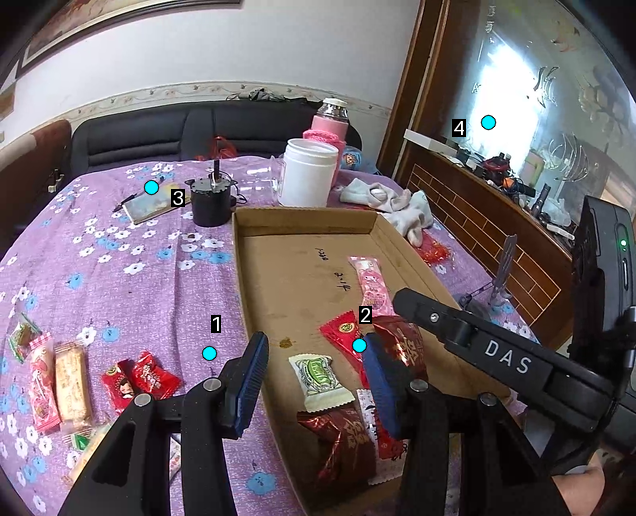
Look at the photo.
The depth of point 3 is 36 cm.
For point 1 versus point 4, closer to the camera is point 1.
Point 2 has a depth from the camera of 19 cm.
